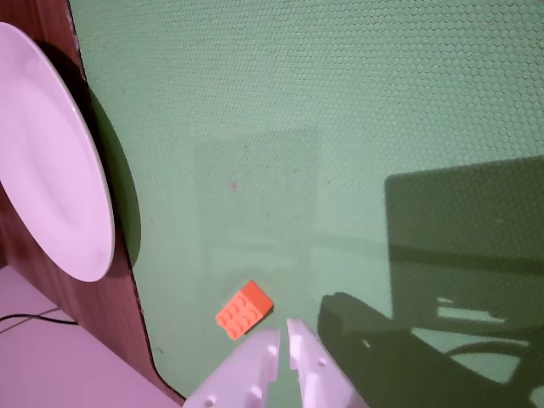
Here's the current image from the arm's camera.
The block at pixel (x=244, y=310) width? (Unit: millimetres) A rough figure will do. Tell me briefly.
Edge to edge, the block at pixel (x=244, y=310) spans 18 millimetres.
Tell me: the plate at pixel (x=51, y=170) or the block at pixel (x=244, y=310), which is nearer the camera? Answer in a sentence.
Of the plate at pixel (x=51, y=170) and the block at pixel (x=244, y=310), the camera is closer to the block.
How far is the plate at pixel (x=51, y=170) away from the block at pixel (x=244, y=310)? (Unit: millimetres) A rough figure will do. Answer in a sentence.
The straight-line distance between the plate at pixel (x=51, y=170) and the block at pixel (x=244, y=310) is 213 millimetres.
